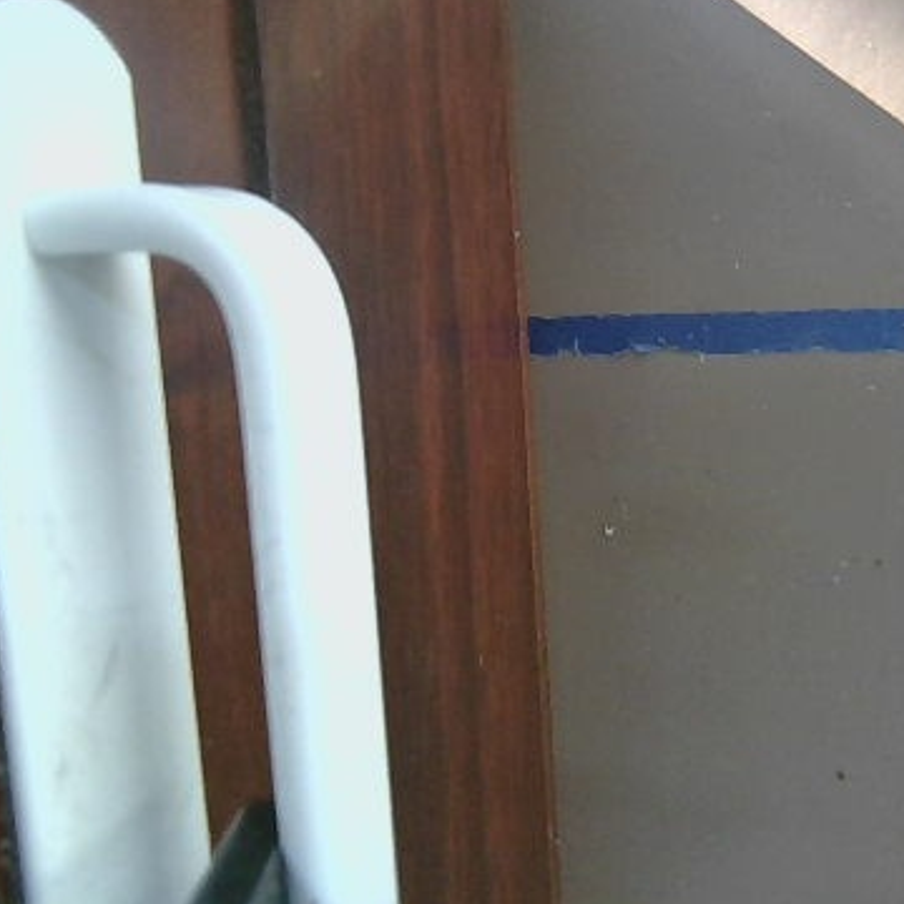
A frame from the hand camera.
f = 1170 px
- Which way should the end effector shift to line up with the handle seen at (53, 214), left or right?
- Left.
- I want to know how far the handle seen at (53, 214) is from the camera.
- Approx. 4.8 in.
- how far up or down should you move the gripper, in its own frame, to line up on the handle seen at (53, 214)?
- Up 3.2 in.
